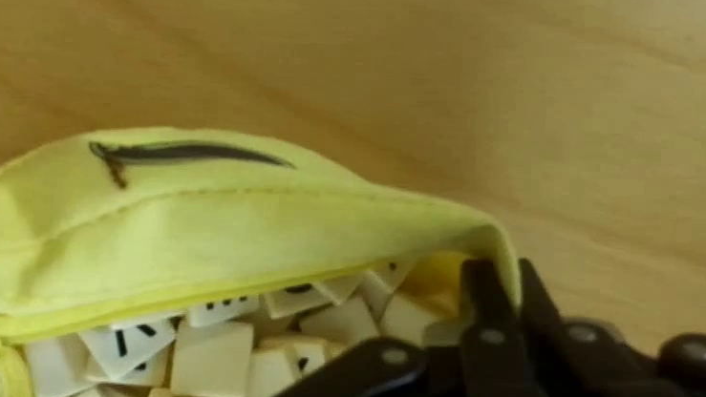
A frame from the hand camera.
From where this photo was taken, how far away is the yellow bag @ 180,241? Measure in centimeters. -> roughly 15.0cm
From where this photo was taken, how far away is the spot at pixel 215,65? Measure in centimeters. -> roughly 17.7cm
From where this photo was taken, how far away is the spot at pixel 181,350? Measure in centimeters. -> roughly 16.2cm
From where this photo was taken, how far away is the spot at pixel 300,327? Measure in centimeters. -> roughly 17.0cm
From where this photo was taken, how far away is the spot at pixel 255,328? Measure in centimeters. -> roughly 16.8cm
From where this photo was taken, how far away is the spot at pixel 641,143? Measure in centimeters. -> roughly 19.0cm
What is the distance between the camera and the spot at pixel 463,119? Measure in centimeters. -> roughly 18.5cm
